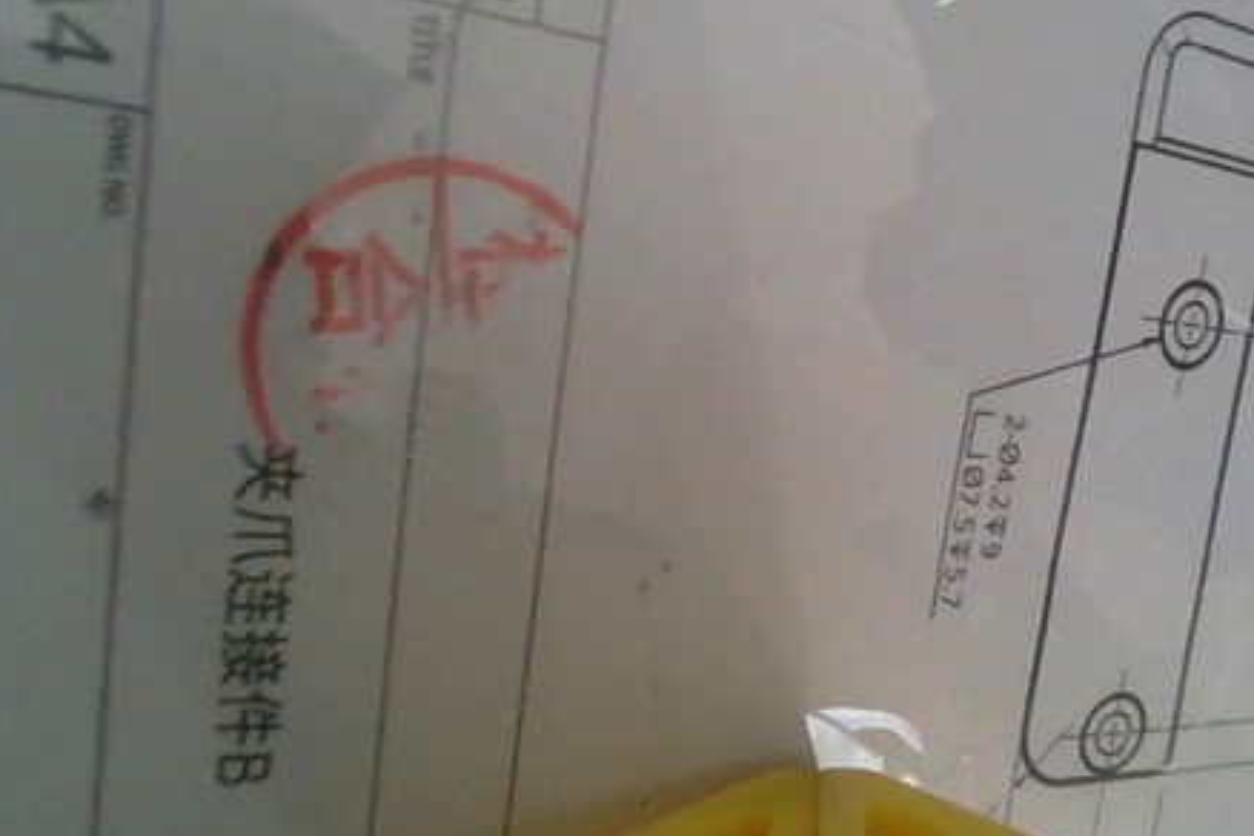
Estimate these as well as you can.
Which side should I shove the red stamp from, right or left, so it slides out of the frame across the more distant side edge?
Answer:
left
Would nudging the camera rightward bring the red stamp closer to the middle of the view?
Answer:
no
